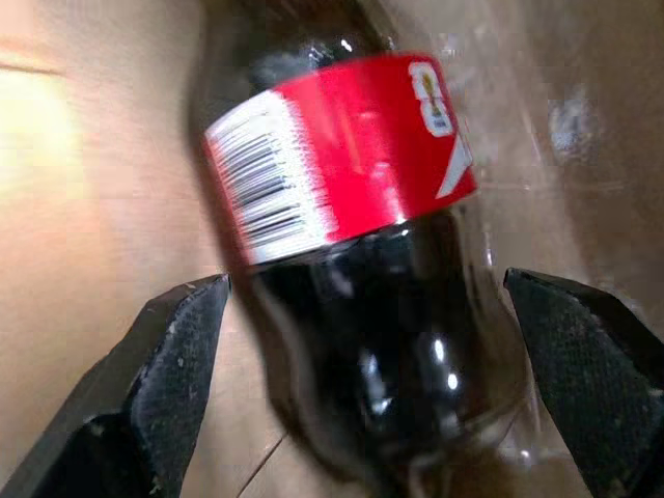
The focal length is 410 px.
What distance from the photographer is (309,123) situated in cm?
8.9

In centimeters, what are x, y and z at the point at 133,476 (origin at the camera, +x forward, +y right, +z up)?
(6.1, -2.9, -3.5)

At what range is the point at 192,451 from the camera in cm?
7.7

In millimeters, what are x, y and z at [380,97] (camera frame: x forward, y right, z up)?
(90, 12, 33)

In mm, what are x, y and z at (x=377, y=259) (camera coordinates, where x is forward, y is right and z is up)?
(90, 11, -3)

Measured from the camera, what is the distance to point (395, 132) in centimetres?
9.0

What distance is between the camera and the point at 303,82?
0.291ft

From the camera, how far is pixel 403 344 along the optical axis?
9.1cm

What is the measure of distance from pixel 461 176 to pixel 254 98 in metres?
0.053

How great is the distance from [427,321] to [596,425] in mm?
36

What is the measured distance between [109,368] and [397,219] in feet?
0.205

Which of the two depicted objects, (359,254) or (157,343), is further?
(359,254)

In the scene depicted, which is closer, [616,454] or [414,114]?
[616,454]

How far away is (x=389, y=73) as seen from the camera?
9.1 centimetres

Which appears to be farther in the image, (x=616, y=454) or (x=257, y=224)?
(x=257, y=224)

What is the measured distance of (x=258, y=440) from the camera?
0.110 metres

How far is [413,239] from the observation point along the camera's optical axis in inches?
3.64

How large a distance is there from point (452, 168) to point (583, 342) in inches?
1.88

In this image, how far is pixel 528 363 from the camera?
0.357 ft

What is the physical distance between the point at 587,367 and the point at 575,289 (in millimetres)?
16
